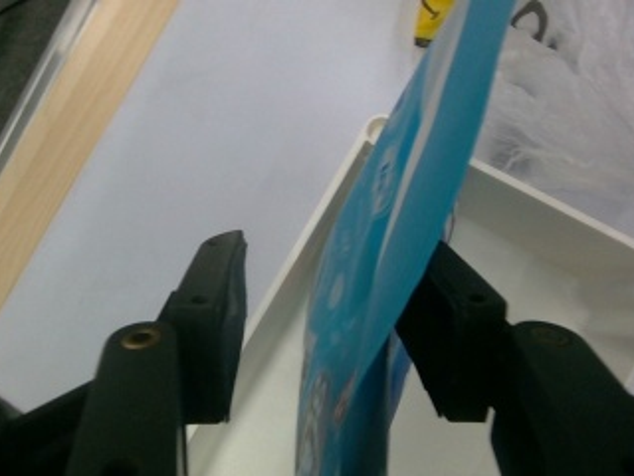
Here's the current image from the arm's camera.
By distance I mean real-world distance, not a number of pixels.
Pixel (22,332) lies at a distance from pixel (2,280) of about 54 mm.
The distance between the lens and pixel (96,256) is 318 mm.
Pixel (629,326) sits 261 mm from the camera.
The estimated depth of pixel (20,369) from the camera is 311 mm.
distance from pixel (96,256) to pixel (20,369) is roughly 105 mm
